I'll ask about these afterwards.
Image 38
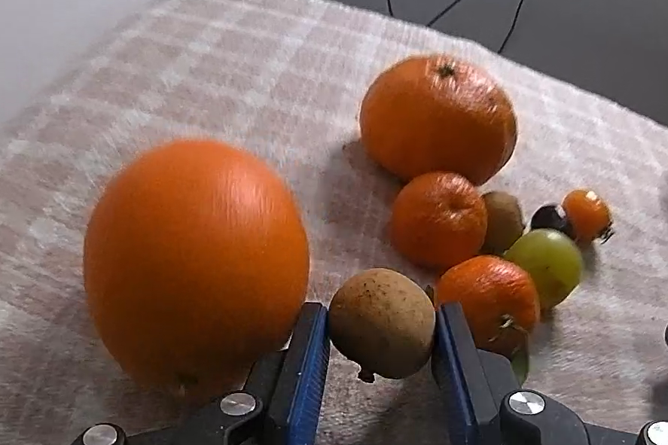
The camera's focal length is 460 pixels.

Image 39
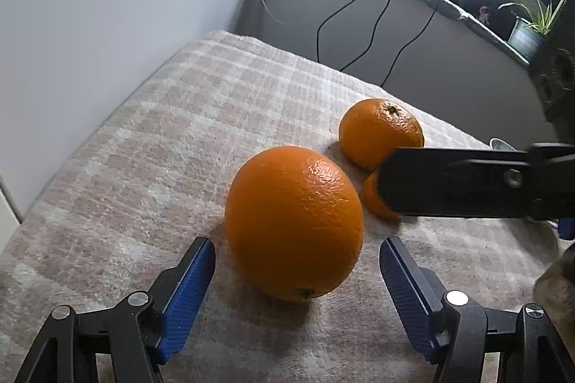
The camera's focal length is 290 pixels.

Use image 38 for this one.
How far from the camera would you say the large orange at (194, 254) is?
approx. 9.2 cm
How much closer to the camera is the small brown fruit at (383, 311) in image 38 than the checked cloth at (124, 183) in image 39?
3.6 cm
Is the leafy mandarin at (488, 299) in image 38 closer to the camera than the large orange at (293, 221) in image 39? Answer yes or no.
no
